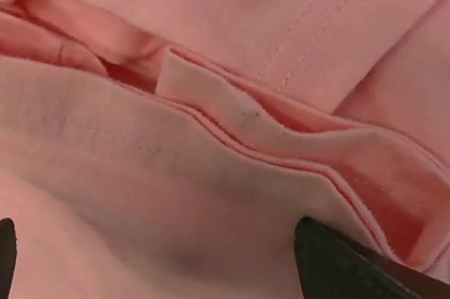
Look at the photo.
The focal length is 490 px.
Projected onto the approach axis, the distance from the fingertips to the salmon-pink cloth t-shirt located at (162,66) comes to 1 in.
